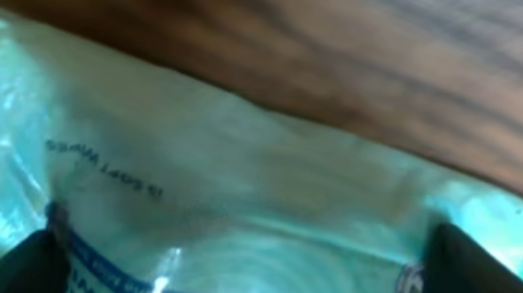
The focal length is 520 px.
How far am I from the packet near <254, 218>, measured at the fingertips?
approx. 0.9 cm

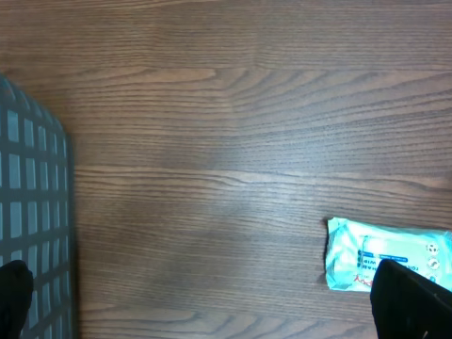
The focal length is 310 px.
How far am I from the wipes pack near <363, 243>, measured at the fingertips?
approx. 28.5 cm

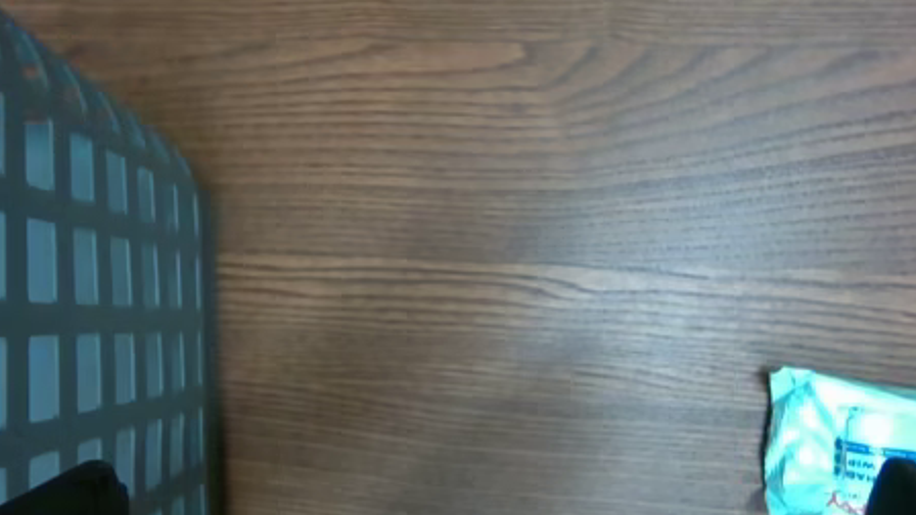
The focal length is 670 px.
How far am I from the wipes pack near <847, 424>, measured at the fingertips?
approx. 28.2 cm

